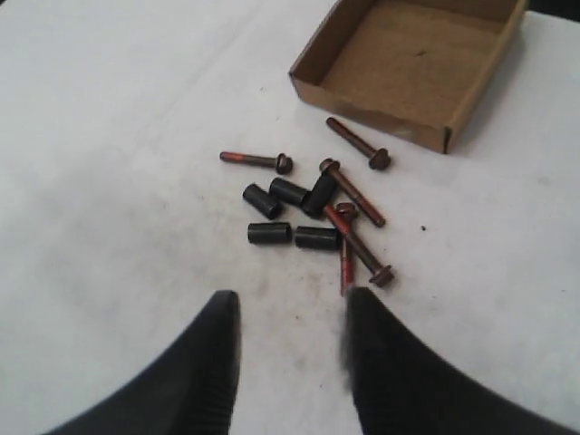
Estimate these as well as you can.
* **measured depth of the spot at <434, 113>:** 383 millimetres
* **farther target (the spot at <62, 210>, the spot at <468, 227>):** the spot at <62, 210>
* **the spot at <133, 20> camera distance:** 561 millimetres
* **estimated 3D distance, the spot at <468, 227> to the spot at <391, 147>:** 94 millimetres
